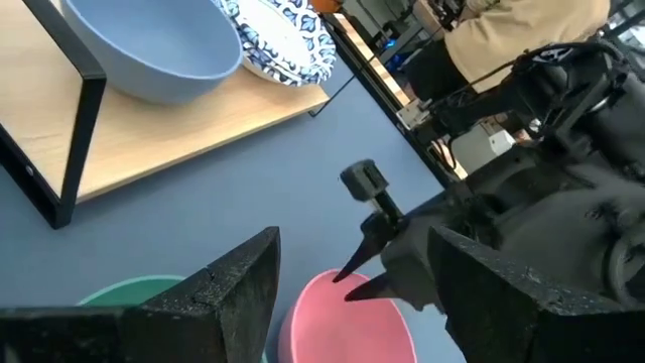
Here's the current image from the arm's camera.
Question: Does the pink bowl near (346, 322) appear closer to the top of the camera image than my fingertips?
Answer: no

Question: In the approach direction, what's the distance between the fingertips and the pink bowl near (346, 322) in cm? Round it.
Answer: around 20 cm

